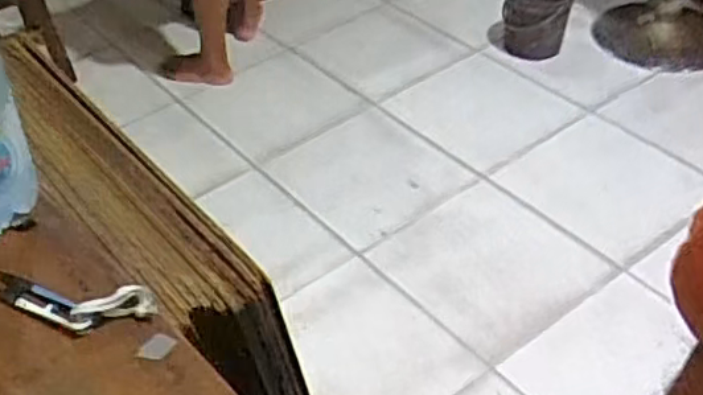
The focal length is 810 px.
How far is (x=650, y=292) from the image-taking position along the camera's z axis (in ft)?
5.558

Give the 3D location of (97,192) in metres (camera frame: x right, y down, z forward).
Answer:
(-0.270, -0.005, 0.839)

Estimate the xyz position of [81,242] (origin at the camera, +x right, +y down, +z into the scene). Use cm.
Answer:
(-26.7, 4.5, 77.9)

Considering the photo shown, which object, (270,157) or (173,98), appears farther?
(173,98)

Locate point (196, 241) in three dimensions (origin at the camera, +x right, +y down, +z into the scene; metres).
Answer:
(-0.152, 0.043, 0.782)

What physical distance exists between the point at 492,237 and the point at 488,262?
7.8 cm

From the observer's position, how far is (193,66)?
100.73 inches

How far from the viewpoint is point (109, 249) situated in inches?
30.34

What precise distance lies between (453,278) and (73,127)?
1058mm

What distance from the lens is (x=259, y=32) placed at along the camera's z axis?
8.117ft

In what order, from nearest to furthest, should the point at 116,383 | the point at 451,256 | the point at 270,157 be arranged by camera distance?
the point at 116,383
the point at 451,256
the point at 270,157

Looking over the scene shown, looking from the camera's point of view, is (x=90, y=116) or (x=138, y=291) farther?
(x=90, y=116)

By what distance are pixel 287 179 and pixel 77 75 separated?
805 mm

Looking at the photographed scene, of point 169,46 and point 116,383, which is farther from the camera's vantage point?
point 169,46

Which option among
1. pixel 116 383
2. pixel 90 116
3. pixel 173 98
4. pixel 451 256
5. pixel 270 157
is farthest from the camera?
pixel 173 98

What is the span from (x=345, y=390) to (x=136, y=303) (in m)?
0.966

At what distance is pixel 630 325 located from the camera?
5.436ft

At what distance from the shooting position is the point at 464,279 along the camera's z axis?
5.906 feet

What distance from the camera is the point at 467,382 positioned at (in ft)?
5.270

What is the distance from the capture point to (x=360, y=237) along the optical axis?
74.72 inches

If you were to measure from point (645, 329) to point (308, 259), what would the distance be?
2.333 feet

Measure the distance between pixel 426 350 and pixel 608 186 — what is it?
2.171 feet

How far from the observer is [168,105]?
230.2 centimetres
